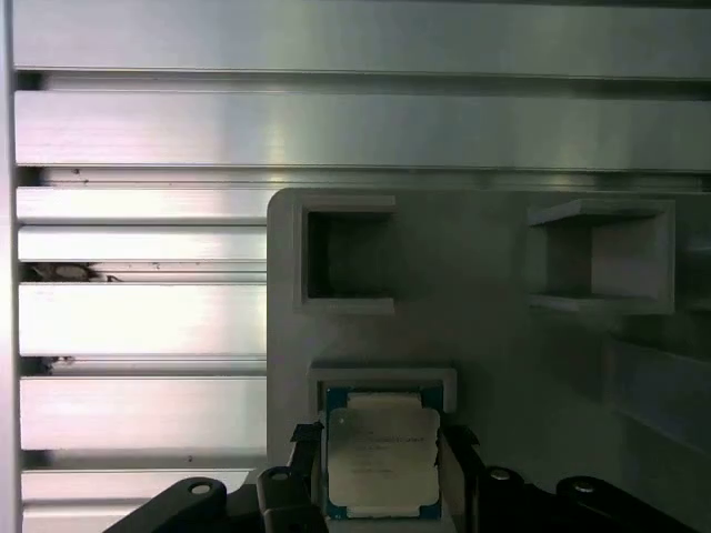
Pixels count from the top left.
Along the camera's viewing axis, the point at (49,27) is 0.179 m out.
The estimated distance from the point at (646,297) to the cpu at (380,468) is 0.113 m.
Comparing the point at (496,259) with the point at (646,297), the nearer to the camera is the point at (646,297).
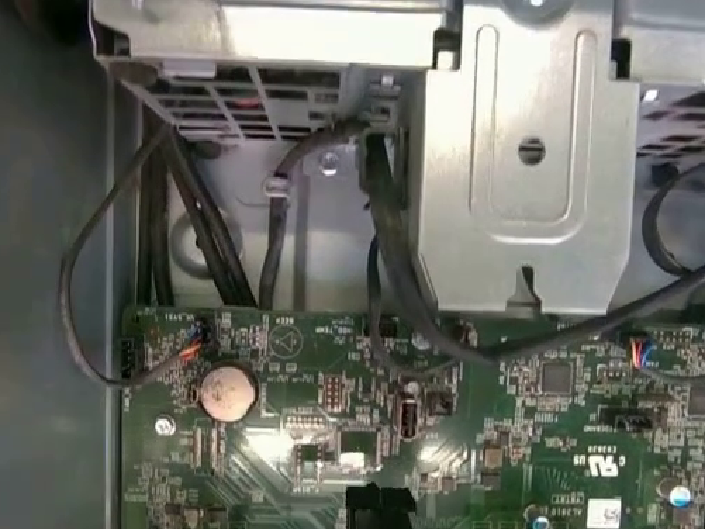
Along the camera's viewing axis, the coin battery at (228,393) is 0.201 m out.
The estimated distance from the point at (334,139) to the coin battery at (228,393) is 0.098 m.
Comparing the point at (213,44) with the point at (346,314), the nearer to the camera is the point at (213,44).
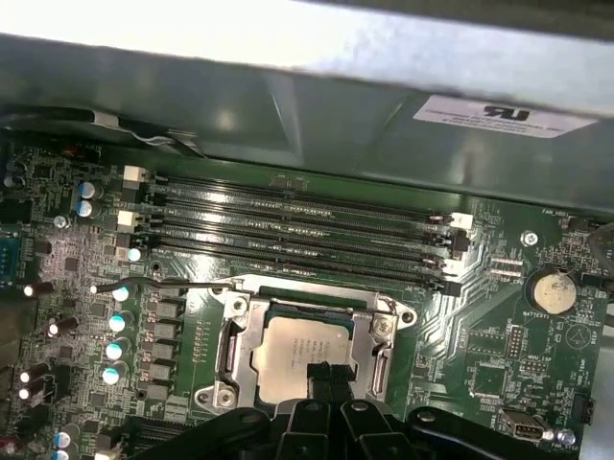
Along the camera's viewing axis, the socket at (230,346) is 0.187 m out.
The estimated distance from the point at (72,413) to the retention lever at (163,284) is 0.086 m.
